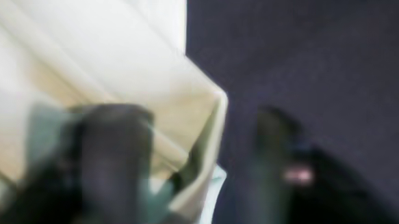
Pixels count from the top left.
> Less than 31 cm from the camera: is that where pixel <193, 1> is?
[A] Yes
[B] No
[A] Yes
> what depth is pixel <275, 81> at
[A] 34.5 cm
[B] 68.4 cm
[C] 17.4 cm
[C] 17.4 cm
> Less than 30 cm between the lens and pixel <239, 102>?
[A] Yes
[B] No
[A] Yes
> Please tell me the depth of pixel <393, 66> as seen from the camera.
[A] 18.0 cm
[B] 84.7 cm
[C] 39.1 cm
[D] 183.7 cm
[A] 18.0 cm
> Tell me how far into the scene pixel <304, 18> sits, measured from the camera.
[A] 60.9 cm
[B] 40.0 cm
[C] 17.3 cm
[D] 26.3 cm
[C] 17.3 cm
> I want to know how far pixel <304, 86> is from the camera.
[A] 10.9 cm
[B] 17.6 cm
[B] 17.6 cm
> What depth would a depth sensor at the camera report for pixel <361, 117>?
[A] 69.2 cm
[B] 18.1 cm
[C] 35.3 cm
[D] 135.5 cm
[B] 18.1 cm
